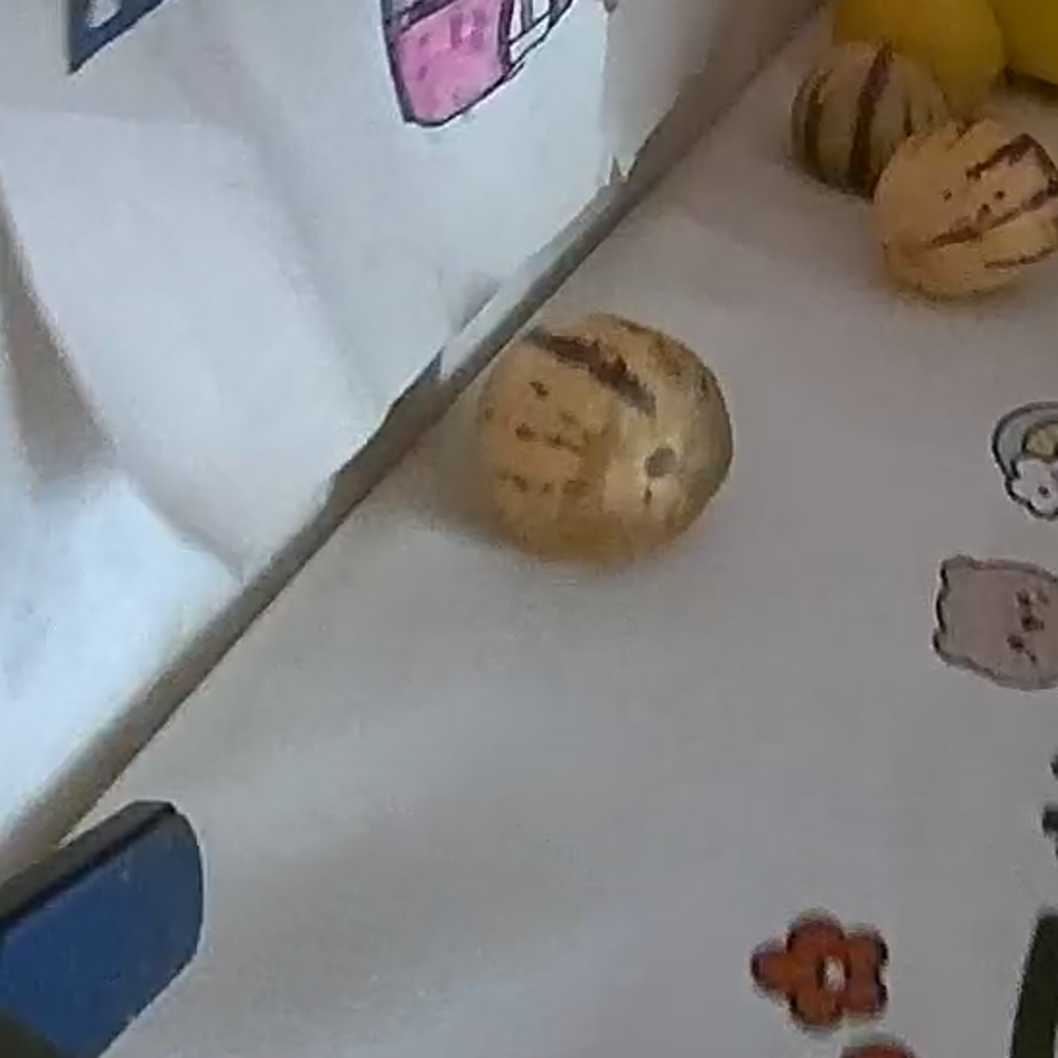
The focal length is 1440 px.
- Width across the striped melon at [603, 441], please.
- Looks like 5.0 centimeters.
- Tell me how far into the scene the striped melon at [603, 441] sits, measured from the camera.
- Approximately 26.6 centimeters.
